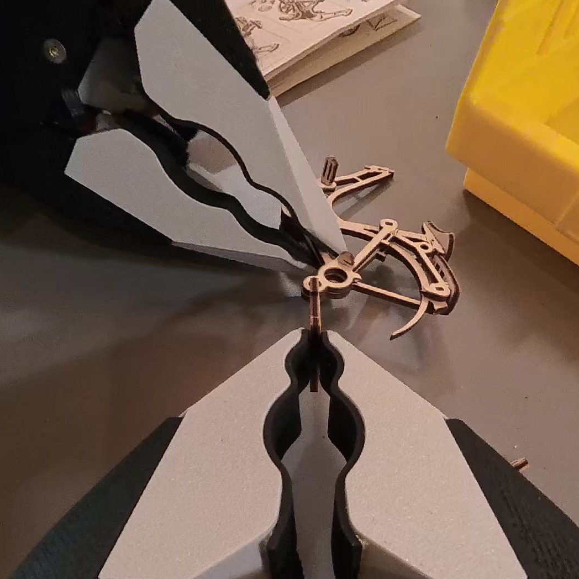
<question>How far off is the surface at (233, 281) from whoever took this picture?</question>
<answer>Approx. 0.205 meters.</answer>
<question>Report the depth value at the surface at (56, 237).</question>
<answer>Approx. 0.219 meters.</answer>
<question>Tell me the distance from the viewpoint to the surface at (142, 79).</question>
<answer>Approx. 0.159 meters.</answer>
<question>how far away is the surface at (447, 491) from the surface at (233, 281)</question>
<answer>Approx. 0.148 meters.</answer>
